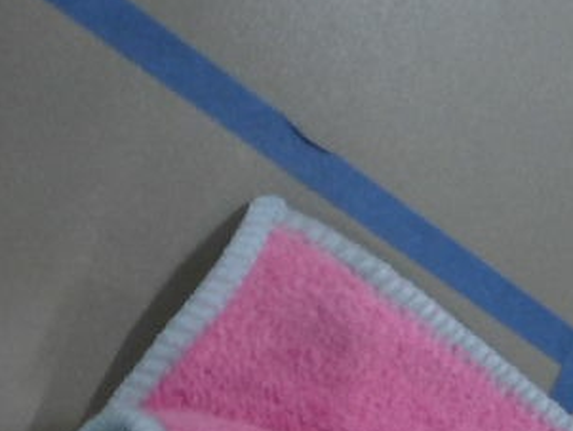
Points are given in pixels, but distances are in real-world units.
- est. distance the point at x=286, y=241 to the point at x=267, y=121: 2.6 cm
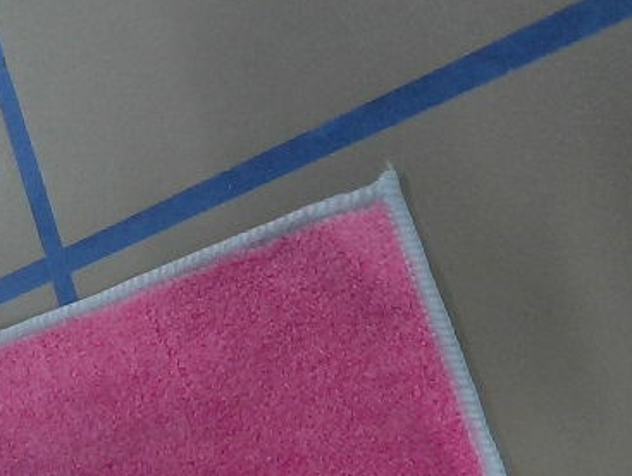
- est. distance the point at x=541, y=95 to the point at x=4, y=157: 21.3 cm
